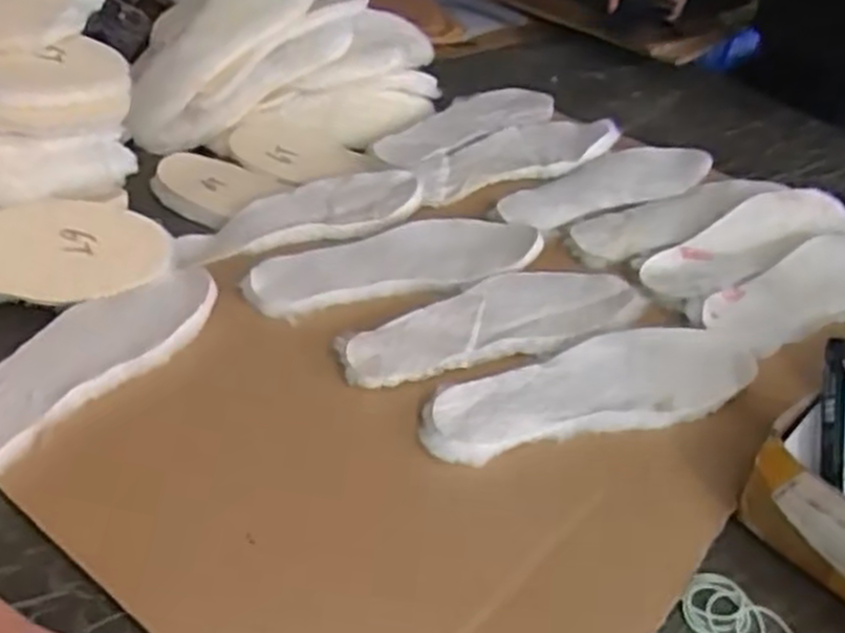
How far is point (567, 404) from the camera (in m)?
0.665
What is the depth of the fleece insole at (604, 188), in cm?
91.2
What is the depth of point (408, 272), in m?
0.785
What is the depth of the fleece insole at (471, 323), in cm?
72.9
